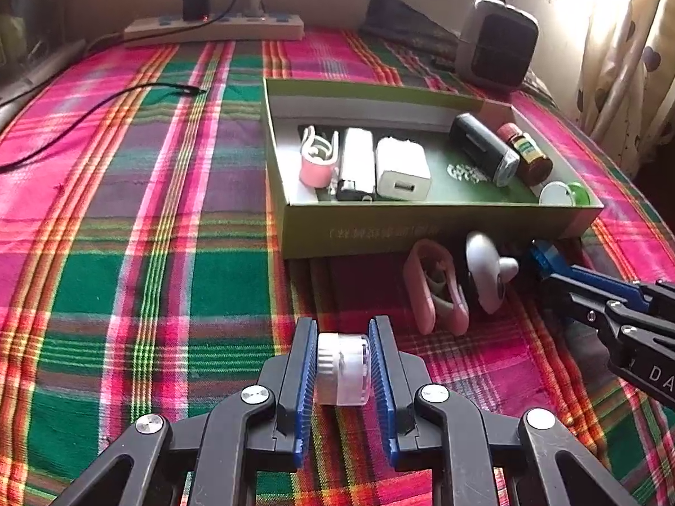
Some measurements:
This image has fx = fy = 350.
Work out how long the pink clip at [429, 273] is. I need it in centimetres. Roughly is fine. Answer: Roughly 5 cm
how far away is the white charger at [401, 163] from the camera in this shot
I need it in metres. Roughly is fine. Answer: Roughly 0.21 m
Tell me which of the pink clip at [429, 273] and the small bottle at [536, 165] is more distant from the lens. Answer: The small bottle
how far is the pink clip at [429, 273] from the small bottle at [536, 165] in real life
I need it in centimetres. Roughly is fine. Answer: Roughly 16 cm
